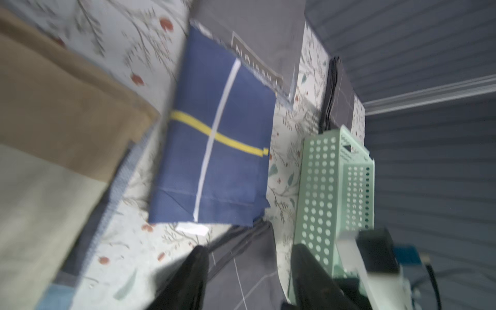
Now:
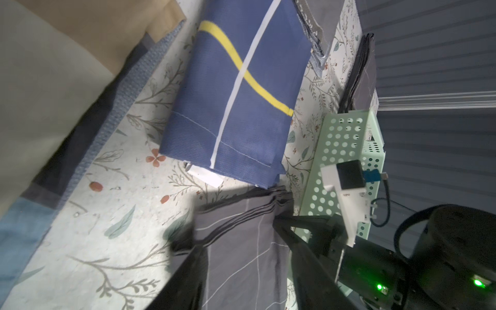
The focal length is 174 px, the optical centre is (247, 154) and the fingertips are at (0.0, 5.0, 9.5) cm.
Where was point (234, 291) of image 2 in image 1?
out of view
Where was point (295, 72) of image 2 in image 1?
[263, 118]
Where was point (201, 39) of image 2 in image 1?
[171, 126]
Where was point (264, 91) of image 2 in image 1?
[236, 143]
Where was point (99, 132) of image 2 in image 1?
[101, 220]
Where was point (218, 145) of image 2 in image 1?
[199, 200]
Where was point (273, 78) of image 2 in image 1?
[242, 130]
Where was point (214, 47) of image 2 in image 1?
[183, 128]
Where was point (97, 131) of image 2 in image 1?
[99, 220]
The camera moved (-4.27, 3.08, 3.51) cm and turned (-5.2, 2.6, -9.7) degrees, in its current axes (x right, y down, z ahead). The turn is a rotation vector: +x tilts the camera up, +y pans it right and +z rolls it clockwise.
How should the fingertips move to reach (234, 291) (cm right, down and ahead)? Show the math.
Match in image 1: out of view, so can't triangulate
Depth ≈ 20.9 cm
Right of the camera ≈ -1.6 cm
Down from the camera ≈ 15.5 cm
Offset = (right, down, depth) − fingertips = (-1.6, 15.5, 20.9) − (0.0, 5.0, 9.5) = (-1.6, 10.5, 11.4) cm
Would the fingertips close on that exact spot? no
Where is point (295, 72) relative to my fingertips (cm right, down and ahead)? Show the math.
Match in image 1: (263, 118)
Lens distortion: small
Without the rotation = (263, 118) rotated by (5.2, -2.6, 9.7) degrees = (263, 104)
Parallax in x = 263 − 295 = -32 px
Pixels from centre = 263 − 247 = 16 px
Depth = (focal length × move right − pixels from centre × move ahead) ÷ parallax = (174 × (-4.27) − 16 × 3.51) ÷ (-32) = (-742.98 − 56.16) ÷ (-32) = -799.14 ÷ (-32) = 25.0 cm
Right of the camera ≈ 7.0 cm
Down from the camera ≈ -11.1 cm
Offset = (right, down, depth) − fingertips = (7.0, -11.1, 25.0) − (0.0, 5.0, 9.5) = (7.0, -16.1, 15.5) cm
Would the fingertips close on that exact spot? no
